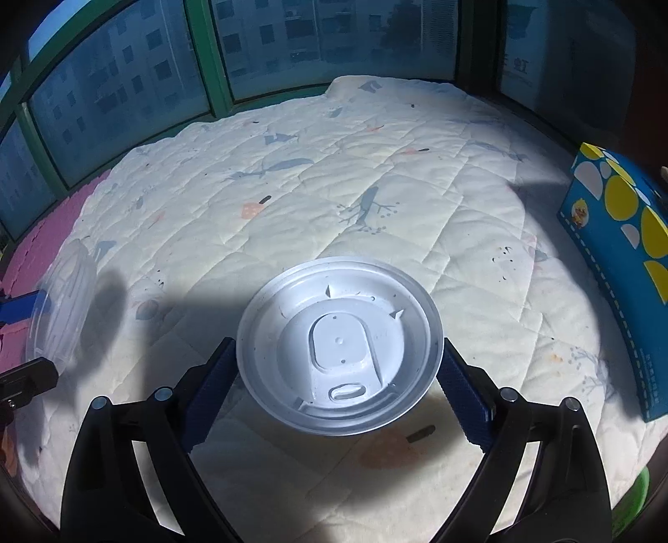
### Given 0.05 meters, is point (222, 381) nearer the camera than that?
no

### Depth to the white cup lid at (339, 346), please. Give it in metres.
~0.115 meters

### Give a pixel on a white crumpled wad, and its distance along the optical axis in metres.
I can't find the white crumpled wad in this picture.

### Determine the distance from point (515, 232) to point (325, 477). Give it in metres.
~0.217 meters

